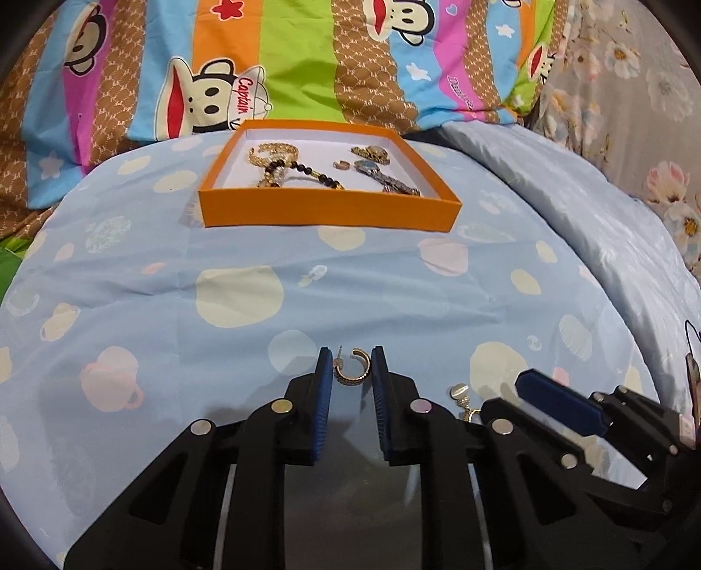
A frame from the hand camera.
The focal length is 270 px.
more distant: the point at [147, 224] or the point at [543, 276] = point at [543, 276]
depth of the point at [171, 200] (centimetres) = 20.0
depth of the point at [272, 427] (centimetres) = 6.9
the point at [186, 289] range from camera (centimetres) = 14.4
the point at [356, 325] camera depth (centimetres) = 14.8
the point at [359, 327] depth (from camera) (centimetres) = 14.7
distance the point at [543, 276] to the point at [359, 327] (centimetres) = 19.9
